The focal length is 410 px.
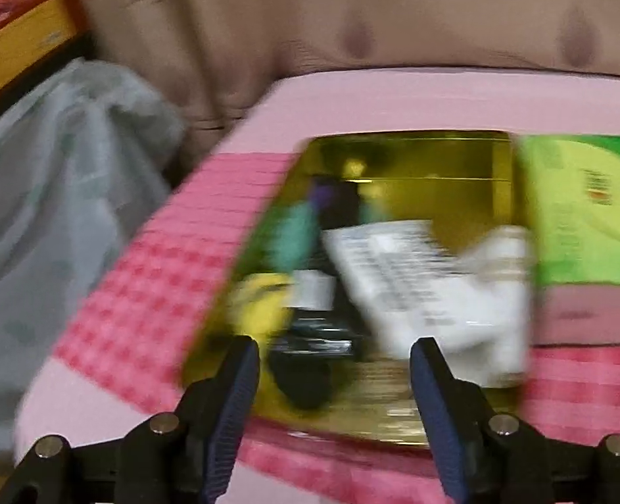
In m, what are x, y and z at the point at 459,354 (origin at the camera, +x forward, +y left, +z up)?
(0.168, -0.066, -0.047)

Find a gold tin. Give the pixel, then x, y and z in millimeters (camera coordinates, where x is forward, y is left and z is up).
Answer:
[406,158], at (333, -82, 79)

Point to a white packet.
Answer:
(393, 277)

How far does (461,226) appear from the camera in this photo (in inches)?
11.65

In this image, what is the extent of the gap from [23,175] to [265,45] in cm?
51.2

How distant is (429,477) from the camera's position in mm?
182

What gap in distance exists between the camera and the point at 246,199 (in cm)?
40.1

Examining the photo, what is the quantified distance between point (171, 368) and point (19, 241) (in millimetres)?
578

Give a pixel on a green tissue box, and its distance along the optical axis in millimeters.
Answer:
[597,211], 182 millimeters

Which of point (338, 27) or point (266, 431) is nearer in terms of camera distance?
point (266, 431)

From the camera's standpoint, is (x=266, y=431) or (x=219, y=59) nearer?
(x=266, y=431)

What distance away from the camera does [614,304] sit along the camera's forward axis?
0.543ft

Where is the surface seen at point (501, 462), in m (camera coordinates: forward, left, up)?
(0.066, -0.037, -0.043)

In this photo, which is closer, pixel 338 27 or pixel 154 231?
pixel 154 231

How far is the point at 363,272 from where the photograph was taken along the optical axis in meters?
0.231

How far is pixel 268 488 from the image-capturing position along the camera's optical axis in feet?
0.666

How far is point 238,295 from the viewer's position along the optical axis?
0.262m

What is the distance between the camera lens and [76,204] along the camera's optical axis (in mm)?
706

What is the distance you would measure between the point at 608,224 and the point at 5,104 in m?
0.879

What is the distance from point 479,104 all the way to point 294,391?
14.34 inches
